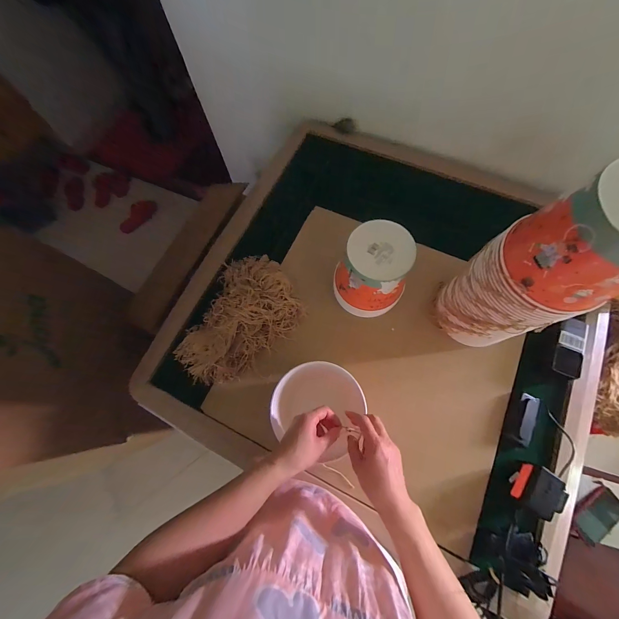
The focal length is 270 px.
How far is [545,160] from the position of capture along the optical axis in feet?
2.343

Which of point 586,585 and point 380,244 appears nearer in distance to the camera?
point 380,244

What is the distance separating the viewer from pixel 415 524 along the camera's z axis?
346mm

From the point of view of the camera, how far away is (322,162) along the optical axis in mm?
812

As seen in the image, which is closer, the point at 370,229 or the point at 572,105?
the point at 370,229

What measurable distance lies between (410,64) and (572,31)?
32.6 centimetres

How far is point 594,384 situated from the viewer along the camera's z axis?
23.10 inches

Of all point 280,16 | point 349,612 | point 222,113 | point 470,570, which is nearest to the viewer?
point 349,612

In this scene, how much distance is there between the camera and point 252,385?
0.612m

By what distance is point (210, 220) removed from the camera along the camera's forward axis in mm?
1054

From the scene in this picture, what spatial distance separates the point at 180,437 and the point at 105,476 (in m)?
0.300

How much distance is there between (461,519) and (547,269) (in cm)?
48.7

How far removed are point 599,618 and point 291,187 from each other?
1399 millimetres

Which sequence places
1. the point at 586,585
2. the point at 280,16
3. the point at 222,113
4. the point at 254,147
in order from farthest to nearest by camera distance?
the point at 254,147 → the point at 222,113 → the point at 280,16 → the point at 586,585

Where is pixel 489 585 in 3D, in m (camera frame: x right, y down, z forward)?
(0.307, 0.471, 0.467)

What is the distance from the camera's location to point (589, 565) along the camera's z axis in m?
0.754

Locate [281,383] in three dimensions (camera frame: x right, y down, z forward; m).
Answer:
(-0.050, 0.132, 0.486)

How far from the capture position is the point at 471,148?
77.5 cm

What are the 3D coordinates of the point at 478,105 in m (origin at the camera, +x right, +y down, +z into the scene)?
(0.441, -0.532, 0.716)

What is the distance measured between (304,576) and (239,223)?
69.4 centimetres

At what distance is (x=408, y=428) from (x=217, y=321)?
1.612ft

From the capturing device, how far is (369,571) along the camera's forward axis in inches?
12.51
